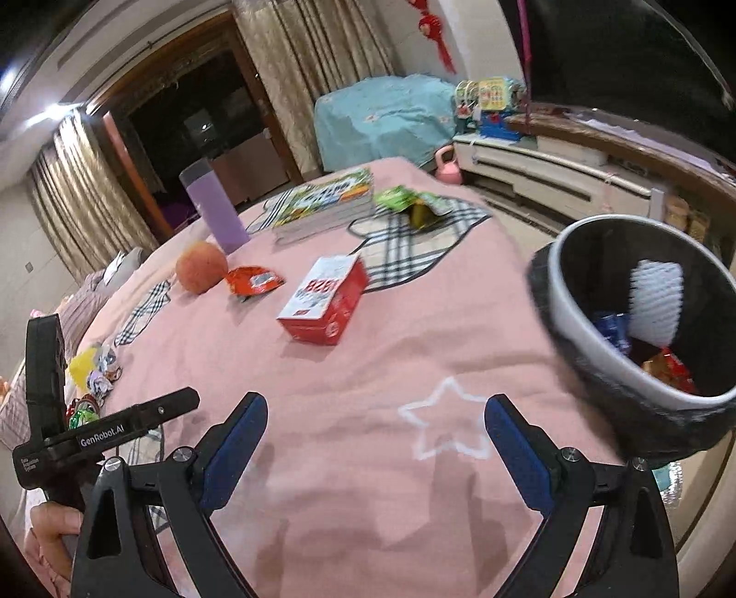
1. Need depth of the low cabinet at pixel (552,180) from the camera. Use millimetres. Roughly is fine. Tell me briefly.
I'd say 880mm.
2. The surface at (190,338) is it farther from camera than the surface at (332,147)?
no
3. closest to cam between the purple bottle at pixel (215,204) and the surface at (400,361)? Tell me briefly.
The surface at (400,361) is in front.
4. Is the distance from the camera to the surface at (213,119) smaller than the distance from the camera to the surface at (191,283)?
no
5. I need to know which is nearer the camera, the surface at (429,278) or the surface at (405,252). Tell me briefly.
That's the surface at (429,278).
